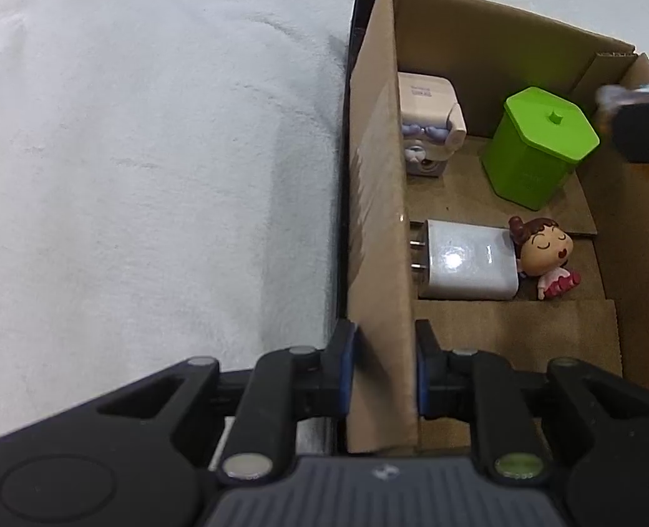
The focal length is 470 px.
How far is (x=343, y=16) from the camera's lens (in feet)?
1.04

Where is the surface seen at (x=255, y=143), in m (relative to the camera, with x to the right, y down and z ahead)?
(-0.040, -0.067, 0.256)

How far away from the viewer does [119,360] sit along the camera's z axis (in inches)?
7.81

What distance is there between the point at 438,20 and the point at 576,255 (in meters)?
0.15

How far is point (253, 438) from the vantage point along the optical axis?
7.0 cm

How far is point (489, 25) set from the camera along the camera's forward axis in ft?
0.65

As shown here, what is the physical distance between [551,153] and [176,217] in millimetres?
194

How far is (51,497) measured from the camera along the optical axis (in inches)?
2.04

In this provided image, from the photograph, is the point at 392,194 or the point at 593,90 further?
the point at 593,90

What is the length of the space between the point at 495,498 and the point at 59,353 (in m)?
0.20

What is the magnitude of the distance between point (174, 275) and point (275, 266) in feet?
0.16

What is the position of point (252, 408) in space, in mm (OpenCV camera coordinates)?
(-13, 25, 78)

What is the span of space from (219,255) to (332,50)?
0.17 meters

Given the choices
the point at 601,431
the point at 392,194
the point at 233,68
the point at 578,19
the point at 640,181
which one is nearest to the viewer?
the point at 601,431

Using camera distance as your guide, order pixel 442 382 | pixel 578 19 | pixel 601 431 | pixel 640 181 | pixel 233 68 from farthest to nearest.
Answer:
pixel 578 19, pixel 233 68, pixel 640 181, pixel 442 382, pixel 601 431

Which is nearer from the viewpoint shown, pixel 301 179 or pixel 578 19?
pixel 301 179

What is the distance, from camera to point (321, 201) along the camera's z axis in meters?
0.24

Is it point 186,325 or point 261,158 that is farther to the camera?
point 261,158

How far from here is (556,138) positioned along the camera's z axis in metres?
0.21

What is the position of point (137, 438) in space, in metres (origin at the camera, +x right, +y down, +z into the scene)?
(-0.031, 0.029, 0.068)

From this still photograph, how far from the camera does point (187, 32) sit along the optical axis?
29.5cm

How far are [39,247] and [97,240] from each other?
0.04 metres

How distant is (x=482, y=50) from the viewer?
0.699 feet
